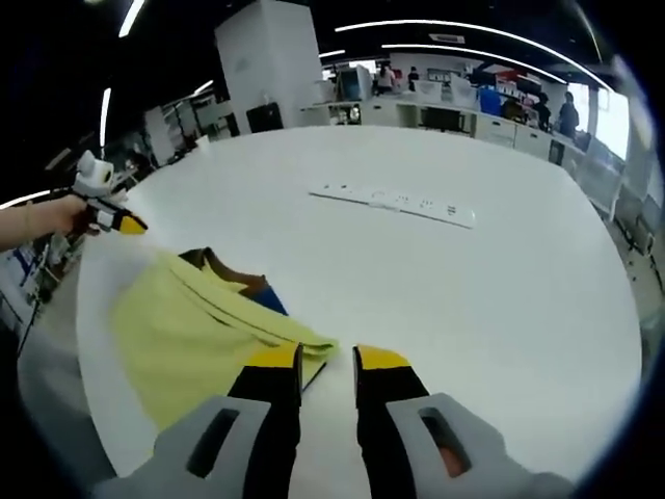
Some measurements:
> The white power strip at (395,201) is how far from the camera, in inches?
approx. 13.6 in
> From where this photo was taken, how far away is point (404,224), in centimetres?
approx. 29.8 cm
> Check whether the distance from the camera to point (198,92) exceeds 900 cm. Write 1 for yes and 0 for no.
0
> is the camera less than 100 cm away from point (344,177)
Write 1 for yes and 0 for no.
1
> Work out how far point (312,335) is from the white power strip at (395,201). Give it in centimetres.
approx. 25.9 cm
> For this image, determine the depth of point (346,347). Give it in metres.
approx. 0.183 m
